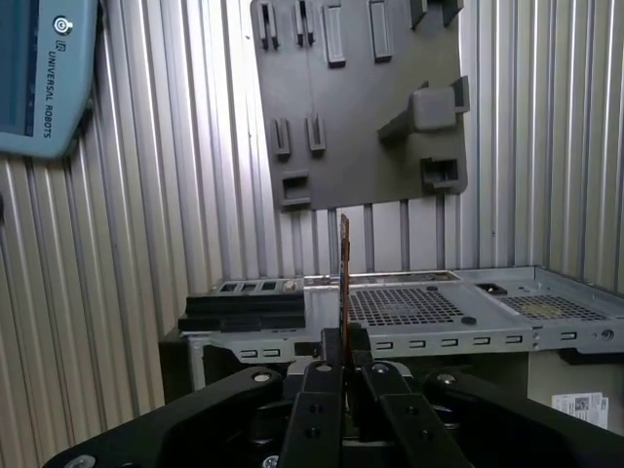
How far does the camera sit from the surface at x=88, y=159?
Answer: approximately 40.3cm
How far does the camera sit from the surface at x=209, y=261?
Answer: approximately 41.9cm
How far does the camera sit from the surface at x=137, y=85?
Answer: approximately 39.4cm
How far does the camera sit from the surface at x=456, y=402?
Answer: approximately 11.1cm
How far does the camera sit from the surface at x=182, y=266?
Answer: approximately 41.9cm
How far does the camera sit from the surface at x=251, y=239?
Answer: approximately 41.7cm
